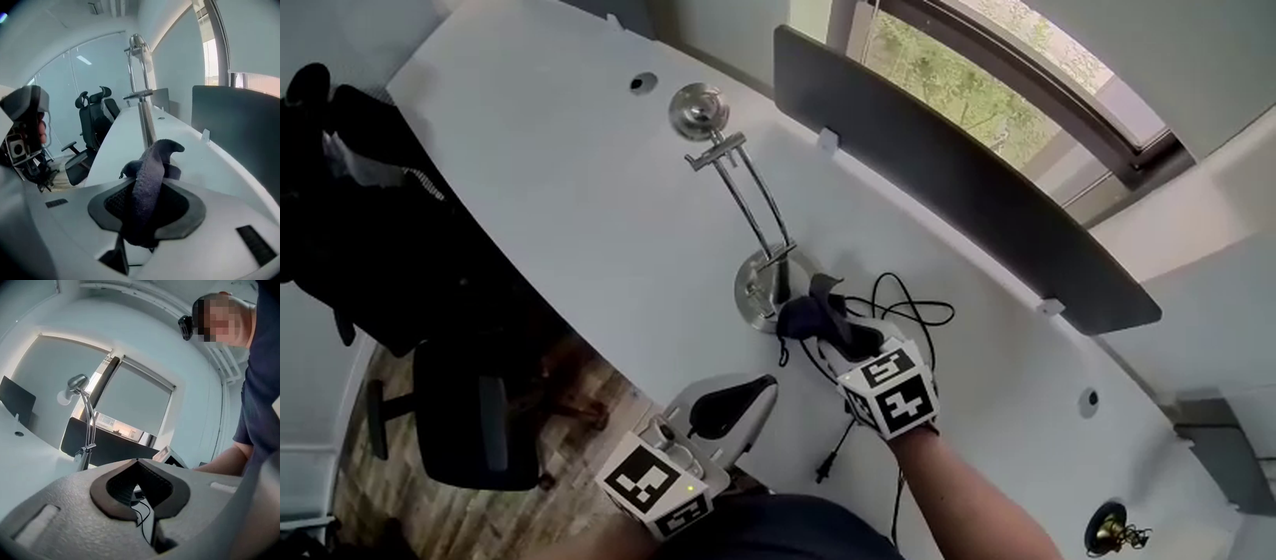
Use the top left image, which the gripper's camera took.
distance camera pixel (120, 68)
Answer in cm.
127.8 centimetres
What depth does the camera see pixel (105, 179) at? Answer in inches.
11.8 inches
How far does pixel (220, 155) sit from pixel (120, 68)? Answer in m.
1.904 metres
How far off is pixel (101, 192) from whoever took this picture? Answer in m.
0.066 metres
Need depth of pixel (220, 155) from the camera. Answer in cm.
24.4 centimetres
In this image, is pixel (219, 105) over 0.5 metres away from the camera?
nope
